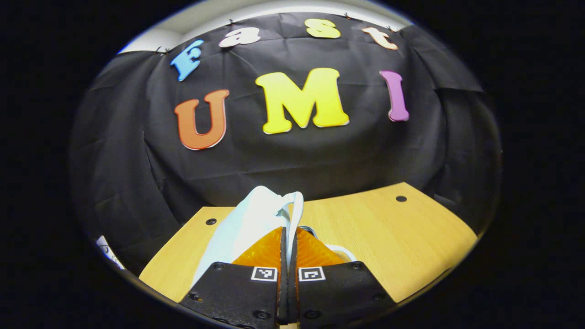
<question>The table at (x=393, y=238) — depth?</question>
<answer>29.6 centimetres</answer>
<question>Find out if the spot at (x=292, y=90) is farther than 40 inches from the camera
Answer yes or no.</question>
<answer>No</answer>
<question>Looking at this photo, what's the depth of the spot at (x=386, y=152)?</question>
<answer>56.1 centimetres</answer>
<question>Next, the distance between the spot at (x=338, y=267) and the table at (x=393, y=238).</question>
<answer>39.3 centimetres</answer>
